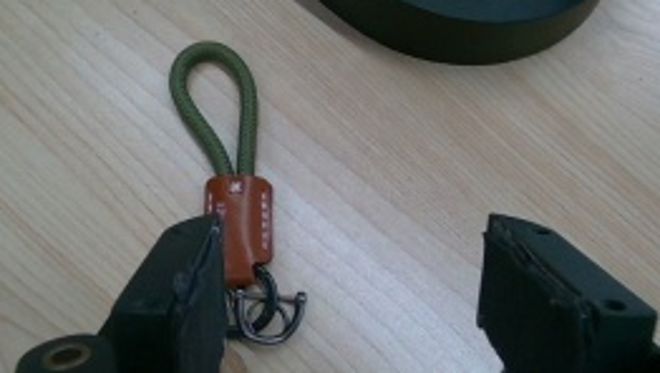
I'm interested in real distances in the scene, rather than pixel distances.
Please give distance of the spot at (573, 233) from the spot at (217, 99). I'd say 151mm.
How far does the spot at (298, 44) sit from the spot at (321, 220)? Best guess: 79mm.
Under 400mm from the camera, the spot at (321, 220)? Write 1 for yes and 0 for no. 1
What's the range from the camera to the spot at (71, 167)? Approximately 211mm.
